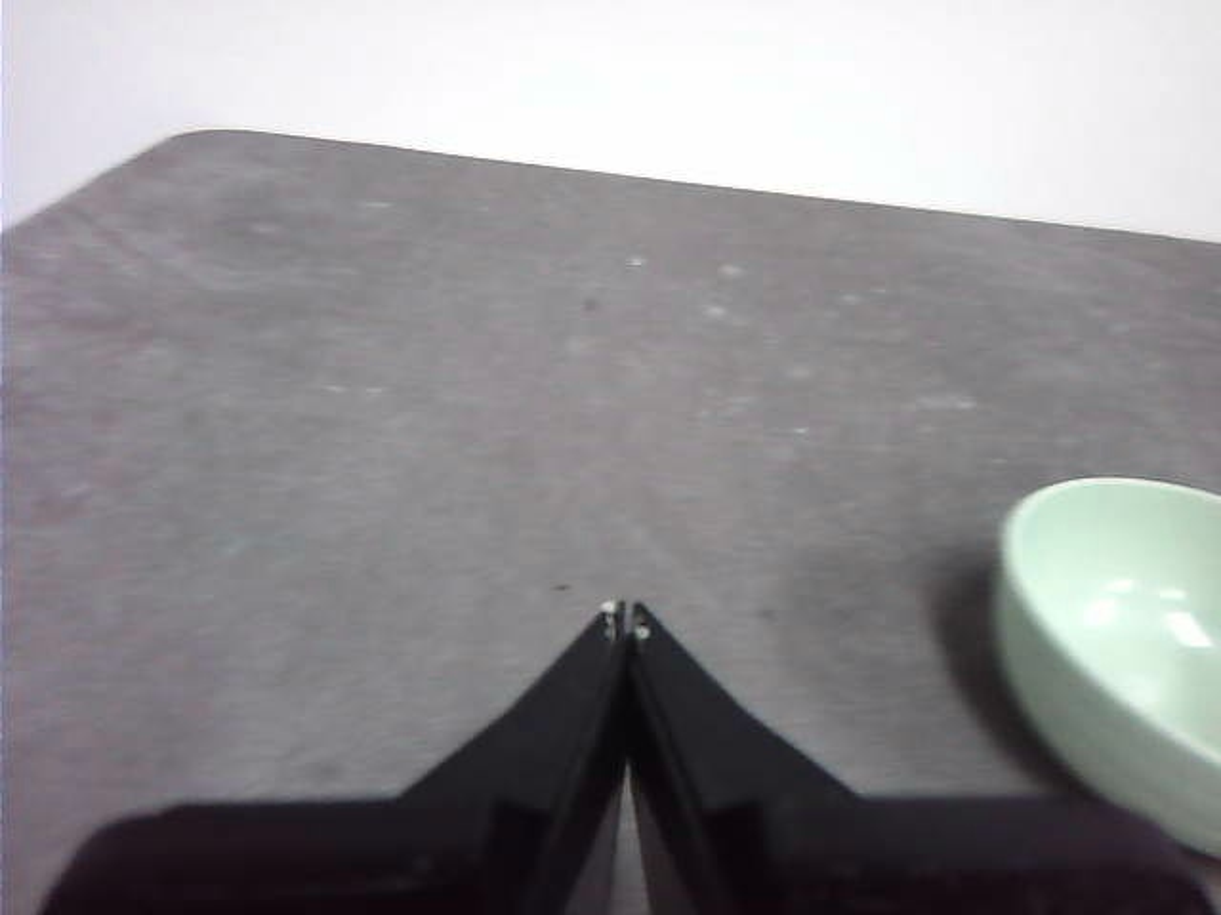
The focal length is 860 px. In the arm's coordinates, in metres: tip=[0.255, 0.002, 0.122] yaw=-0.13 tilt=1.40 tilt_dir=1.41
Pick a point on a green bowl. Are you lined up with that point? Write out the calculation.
Green bowl: pixel (1109, 591)
Spot straight below the gripper: below the image
Error right in the image ≈ 0.185 m
Error up in the image ≈ 0.141 m
Image right, in the arm's axes = (cos(yaw), sin(yaw)) = (cos(-0.13), sin(-0.13)) = (0.992, -0.130)
Image up, in the arm's axes = (-sin(yaw), cos(yaw)) = (0.130, 0.992)
Move = error right × image right + error up × image up = 0.185 × (0.992, -0.130) + 0.141 × (0.130, 0.992) = (0.202, 0.116) m
Goal = tip + move = (0.255, 0.002) + (0.202, 0.116) = (0.457, 0.118) m
Length of the move = √(0.202² + 0.116²) = 0.233 m
Lined up (within 0.02 m)? 0.233 ≥ 0.02, so no
